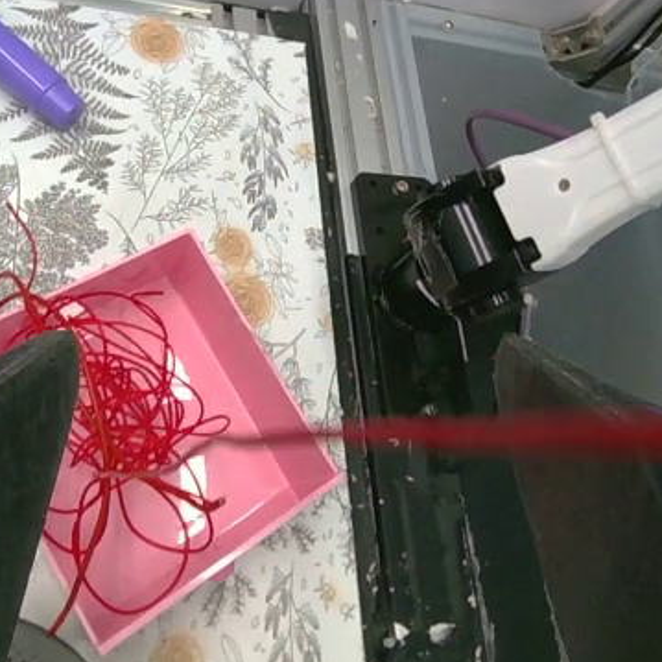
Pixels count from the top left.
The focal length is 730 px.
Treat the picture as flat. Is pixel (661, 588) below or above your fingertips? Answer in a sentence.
Pixel (661, 588) appears below the fingertips in the picture.
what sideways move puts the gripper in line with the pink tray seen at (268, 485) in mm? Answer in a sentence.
That's 15 millimetres to the left.
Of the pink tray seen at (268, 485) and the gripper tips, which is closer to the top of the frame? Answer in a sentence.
The gripper tips are nearer the top of the frame than the pink tray seen at (268, 485).
